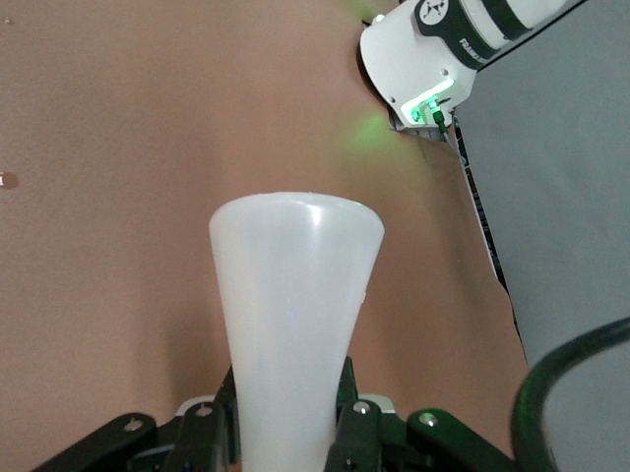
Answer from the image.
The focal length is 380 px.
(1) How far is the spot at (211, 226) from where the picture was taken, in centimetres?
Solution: Roughly 13.2 cm from the viewpoint.
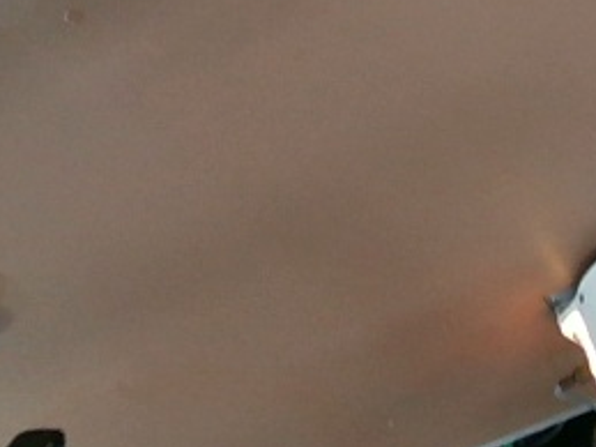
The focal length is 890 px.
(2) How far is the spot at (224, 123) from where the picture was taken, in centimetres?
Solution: Roughly 58.6 cm from the viewpoint.
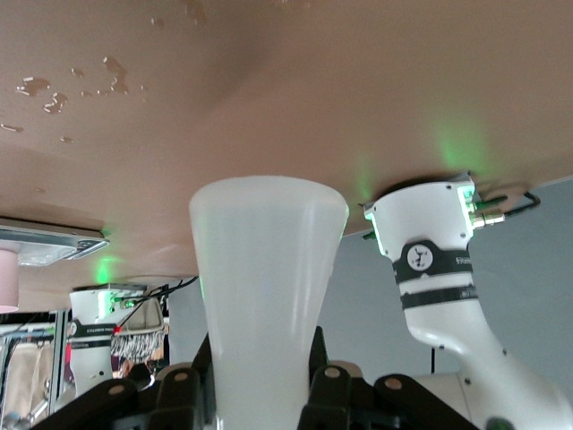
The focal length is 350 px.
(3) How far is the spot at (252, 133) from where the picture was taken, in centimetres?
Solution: Roughly 36.3 cm from the viewpoint.
